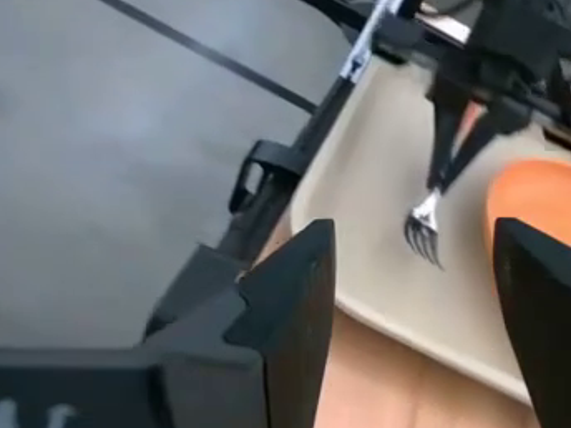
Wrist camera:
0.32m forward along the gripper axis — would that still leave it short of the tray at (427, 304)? no
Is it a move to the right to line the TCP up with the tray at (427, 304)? yes
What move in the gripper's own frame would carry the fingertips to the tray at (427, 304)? 0.028m right, then 0.152m down, then 0.179m forward
